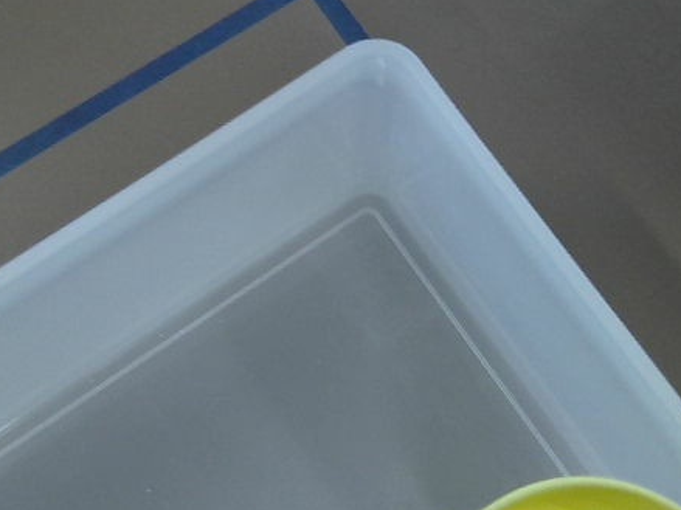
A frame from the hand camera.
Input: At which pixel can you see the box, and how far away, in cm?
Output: x=371, y=84, 20.9 centimeters
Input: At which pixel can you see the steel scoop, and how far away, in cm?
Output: No steel scoop in view, so I can't say.
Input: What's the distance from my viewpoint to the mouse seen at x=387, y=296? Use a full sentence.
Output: I'd need a view that shows the mouse, and this one doesn't.
